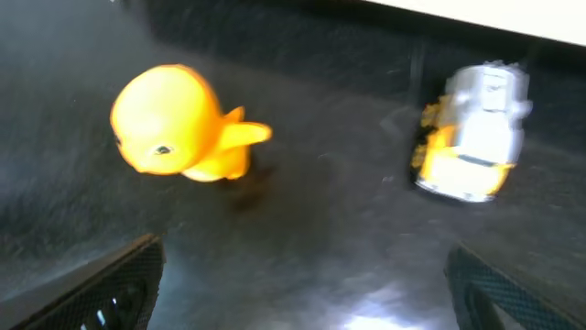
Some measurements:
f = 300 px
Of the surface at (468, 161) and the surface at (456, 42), the surface at (468, 161) is higher.
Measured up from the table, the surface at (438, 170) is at 3.0 centimeters.
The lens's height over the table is 28.0 centimeters.
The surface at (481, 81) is 6.4 centimeters above the table.
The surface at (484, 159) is 6.0 centimeters above the table.
